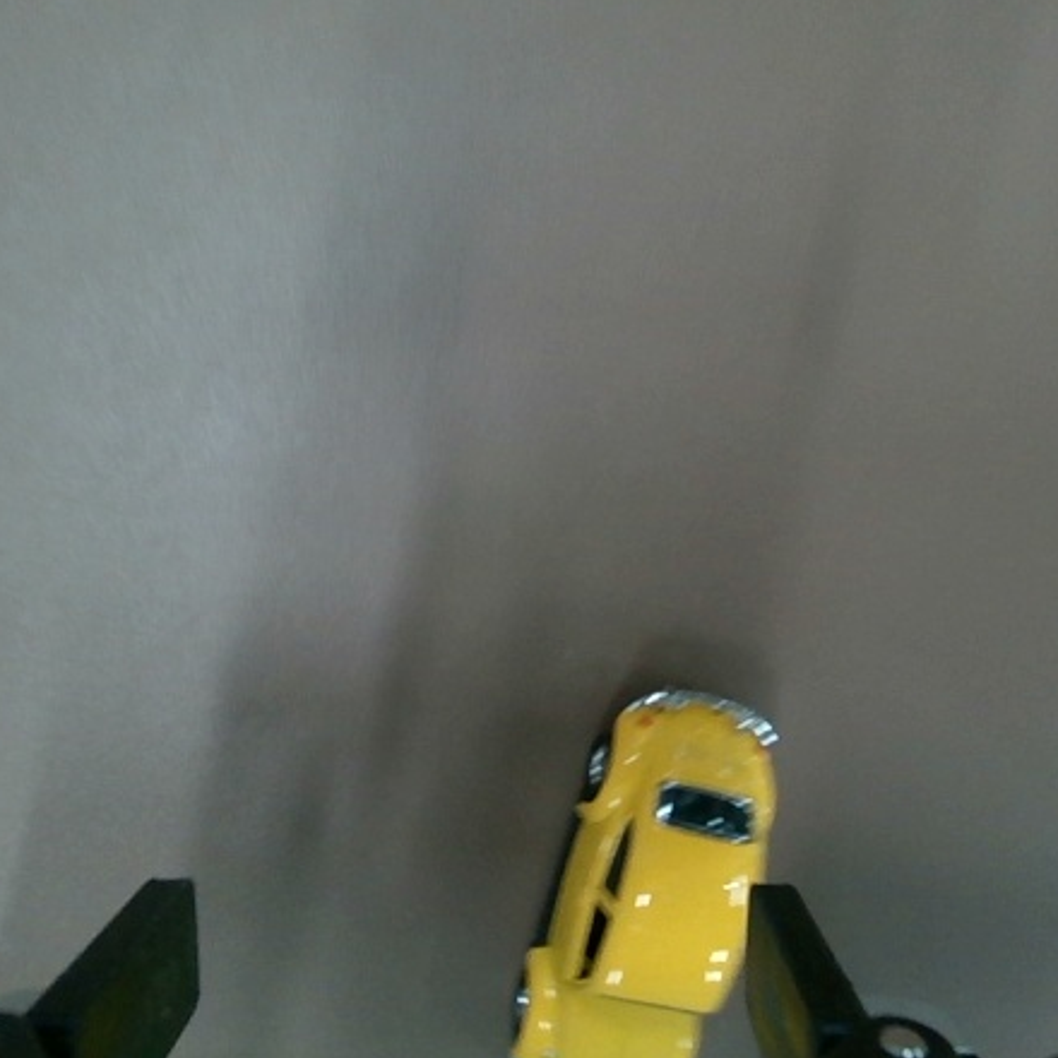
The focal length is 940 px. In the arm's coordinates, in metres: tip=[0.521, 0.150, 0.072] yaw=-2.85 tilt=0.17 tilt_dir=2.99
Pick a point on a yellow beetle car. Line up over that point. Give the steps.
Yellow beetle car: pixel (583, 1025)
Spot straight below the gripper: (449, 747)
Gap right in the picture ≈ 0.029 m
Gap up in the picture ≈ -0.064 m
Picture right, in the arm's axes = (cos(yaw), sin(yaw)) = (cos(-2.85), sin(-2.85)) = (-0.958, -0.287)
Picture up, in the arm's axes = (-sin(yaw), cos(yaw)) = (0.287, -0.958)
Move = gap right × picture right + gap up × picture up = 0.029 × (-0.958, -0.287) + (-0.064) × (0.287, -0.958) = (-0.046, 0.053) m
Target = tip + move = (0.521, 0.150) + (-0.046, 0.053) = (0.475, 0.203) m
Length of the move = √((-0.046)² + 0.053²) = 0.070 m
Lined up before moving (within 0.02 m)? 0.070 ≥ 0.02, so no
